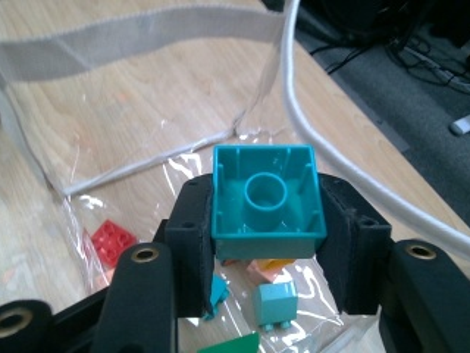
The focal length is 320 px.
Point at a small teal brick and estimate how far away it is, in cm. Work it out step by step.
Pixel: (275, 305)
Edges: (255, 307), (297, 302)
Size in the image = √((297 - 255)² + (307 - 302)²) = 42 px
Physical size ≈ 3.5 cm
Distance from the camera = focal length · physical size / size in the image = 320 · 3.5 / 42 = 26.7 cm
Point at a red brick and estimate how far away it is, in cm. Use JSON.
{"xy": [112, 241], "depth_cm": 27.1}
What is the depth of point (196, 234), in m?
0.071
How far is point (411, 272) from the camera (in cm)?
6.1
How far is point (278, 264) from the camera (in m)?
0.266
